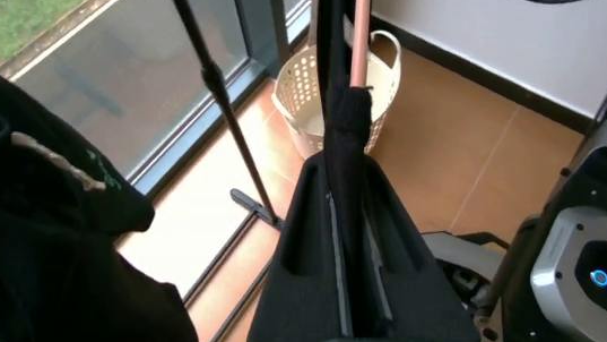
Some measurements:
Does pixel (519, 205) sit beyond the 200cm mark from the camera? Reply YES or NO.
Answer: NO.
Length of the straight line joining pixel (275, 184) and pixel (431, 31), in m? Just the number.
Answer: 0.902
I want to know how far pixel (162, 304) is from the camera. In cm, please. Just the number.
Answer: 50.3
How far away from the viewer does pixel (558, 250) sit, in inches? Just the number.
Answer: 14.6
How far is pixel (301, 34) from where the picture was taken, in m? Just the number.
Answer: 1.649
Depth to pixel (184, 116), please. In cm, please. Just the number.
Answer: 150.2
